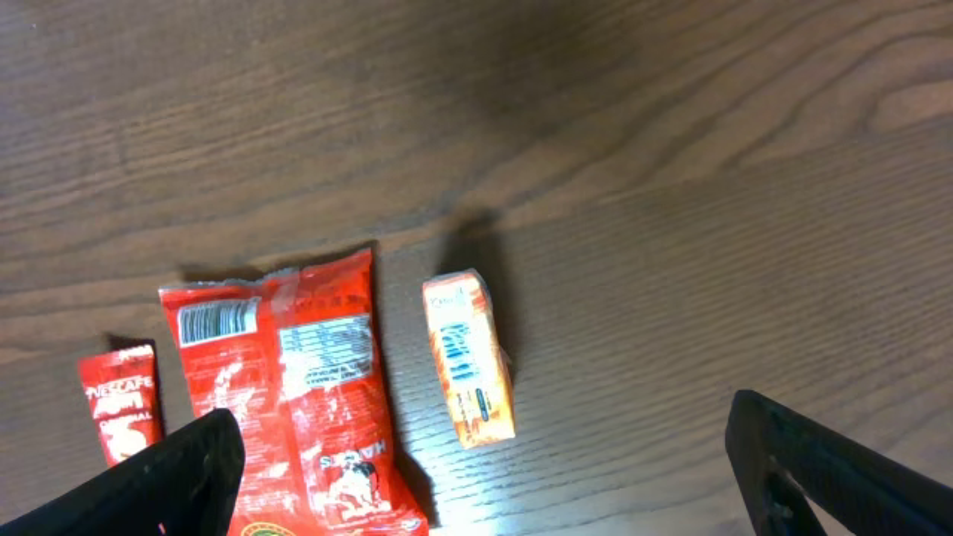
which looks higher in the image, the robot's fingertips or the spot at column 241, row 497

The robot's fingertips

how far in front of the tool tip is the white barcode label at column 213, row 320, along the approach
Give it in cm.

13.0 centimetres

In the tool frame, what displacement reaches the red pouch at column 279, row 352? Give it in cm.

9.4 centimetres to the left / 6.3 centimetres down / 12.1 centimetres forward

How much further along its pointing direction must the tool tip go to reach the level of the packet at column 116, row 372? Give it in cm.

13.8 centimetres

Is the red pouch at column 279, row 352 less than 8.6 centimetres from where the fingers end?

No

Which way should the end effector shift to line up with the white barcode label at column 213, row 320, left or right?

Left

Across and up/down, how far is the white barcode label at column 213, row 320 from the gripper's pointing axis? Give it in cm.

12.7 centimetres to the left / 5.1 centimetres down

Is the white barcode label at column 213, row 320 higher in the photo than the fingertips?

Yes

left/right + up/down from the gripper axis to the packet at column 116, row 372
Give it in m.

0.193 metres to the left / 0.089 metres down

